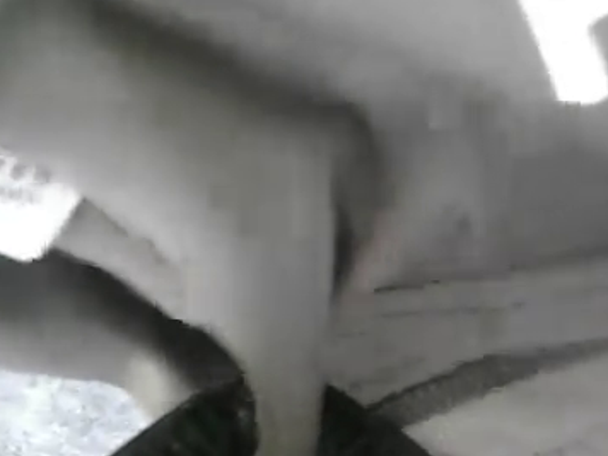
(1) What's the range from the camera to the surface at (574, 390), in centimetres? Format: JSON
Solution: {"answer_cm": 13.5}
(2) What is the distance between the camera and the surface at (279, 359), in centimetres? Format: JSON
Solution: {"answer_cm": 12.0}
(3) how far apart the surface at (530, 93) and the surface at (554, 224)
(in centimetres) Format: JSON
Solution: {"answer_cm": 2.4}
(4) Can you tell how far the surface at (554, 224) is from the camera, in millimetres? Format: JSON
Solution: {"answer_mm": 125}
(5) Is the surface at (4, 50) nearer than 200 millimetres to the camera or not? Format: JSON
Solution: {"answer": true}
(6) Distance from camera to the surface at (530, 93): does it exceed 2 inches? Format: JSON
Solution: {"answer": true}
